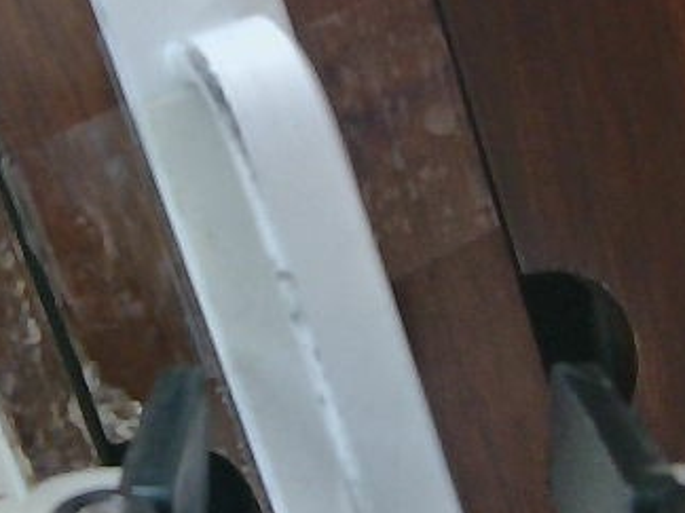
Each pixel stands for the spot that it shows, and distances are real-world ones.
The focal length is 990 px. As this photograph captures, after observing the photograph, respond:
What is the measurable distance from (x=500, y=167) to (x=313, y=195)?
0.060 metres

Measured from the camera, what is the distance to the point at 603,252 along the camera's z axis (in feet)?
0.637

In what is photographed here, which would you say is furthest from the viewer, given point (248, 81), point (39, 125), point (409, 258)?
point (409, 258)

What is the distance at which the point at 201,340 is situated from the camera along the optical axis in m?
0.171

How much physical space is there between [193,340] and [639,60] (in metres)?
0.099

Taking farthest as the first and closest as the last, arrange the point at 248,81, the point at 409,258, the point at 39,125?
the point at 409,258 > the point at 39,125 > the point at 248,81

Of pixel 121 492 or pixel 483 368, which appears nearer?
pixel 121 492

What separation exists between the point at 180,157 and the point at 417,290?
0.170ft

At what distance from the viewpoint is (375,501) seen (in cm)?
14.6

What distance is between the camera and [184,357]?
0.562 feet

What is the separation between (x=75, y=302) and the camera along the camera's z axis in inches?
6.50

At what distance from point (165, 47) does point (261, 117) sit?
0.108 ft

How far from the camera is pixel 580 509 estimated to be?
0.146m

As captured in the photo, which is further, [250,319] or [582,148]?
[582,148]

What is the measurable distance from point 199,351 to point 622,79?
0.095 metres

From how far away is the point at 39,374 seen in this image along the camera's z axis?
164mm

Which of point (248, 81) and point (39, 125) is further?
point (39, 125)

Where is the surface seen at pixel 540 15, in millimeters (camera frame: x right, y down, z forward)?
(37, -45, 183)

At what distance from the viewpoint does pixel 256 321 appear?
0.163 m

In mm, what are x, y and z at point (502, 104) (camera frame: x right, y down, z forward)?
(30, -28, 184)

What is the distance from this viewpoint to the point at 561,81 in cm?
18.6

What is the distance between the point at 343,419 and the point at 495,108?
7.1 centimetres

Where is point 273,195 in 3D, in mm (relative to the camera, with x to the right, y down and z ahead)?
(-9, -8, 134)
